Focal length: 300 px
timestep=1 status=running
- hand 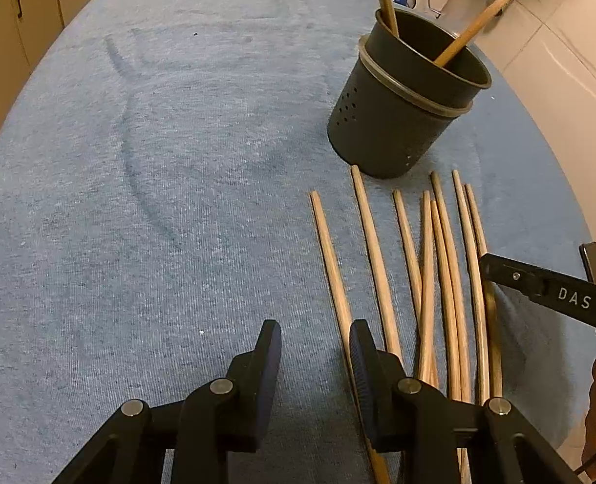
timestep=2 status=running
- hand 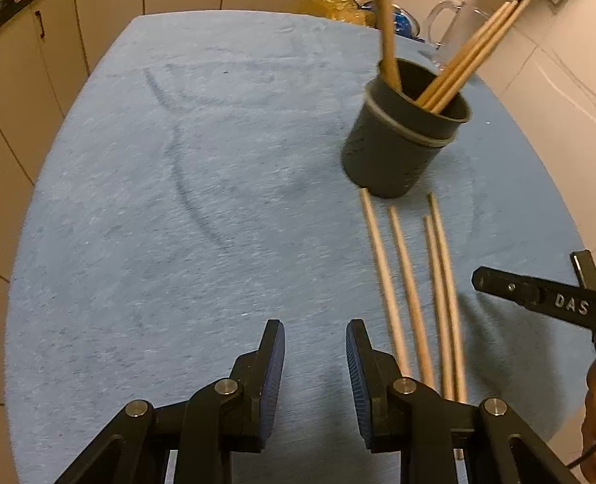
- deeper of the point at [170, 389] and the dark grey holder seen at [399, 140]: the dark grey holder seen at [399, 140]
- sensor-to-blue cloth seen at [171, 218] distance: 208 mm
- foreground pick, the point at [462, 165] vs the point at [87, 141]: the point at [87, 141]
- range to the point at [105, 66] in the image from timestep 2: 285 mm
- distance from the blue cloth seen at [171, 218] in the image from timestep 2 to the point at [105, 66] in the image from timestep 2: 280 mm
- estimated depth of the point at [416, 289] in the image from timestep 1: 173 mm
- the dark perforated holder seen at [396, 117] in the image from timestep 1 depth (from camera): 157 mm
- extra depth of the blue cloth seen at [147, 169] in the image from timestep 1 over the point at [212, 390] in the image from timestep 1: 93 mm
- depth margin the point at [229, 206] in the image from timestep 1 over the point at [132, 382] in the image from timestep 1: 51 mm
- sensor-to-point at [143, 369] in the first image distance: 126 mm
